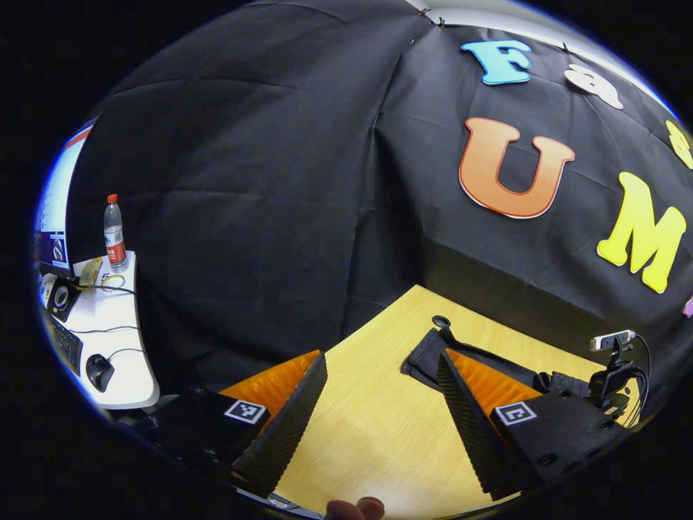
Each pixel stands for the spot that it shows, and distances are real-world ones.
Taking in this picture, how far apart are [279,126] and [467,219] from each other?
1.917 ft

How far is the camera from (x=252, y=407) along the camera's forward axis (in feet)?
0.233

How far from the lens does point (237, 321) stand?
2.341 feet

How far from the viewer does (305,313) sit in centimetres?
78.9

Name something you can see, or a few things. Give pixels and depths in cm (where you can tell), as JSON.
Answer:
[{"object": "jeans", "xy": [423, 357], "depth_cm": 40.7}, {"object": "white side desk", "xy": [101, 339]}, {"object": "stand", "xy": [611, 378]}, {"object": "bottle", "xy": [114, 234]}]

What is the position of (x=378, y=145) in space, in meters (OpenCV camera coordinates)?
(0.084, -0.402, 0.630)

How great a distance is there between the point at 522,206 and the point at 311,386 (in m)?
0.623

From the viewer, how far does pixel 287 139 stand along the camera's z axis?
20.63 inches

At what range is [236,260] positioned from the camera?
0.619 meters

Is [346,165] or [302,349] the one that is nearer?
[346,165]

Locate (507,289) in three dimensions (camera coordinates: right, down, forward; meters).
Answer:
(0.440, 0.093, 0.522)

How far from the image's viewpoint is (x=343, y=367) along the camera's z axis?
378 millimetres

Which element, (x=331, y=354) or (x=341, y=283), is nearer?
(x=331, y=354)

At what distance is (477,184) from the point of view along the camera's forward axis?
51.6 cm

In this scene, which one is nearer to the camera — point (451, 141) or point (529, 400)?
point (529, 400)

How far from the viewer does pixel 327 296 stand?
790 millimetres

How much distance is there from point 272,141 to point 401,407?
2.342 feet

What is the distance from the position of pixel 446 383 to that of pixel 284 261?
0.622 meters
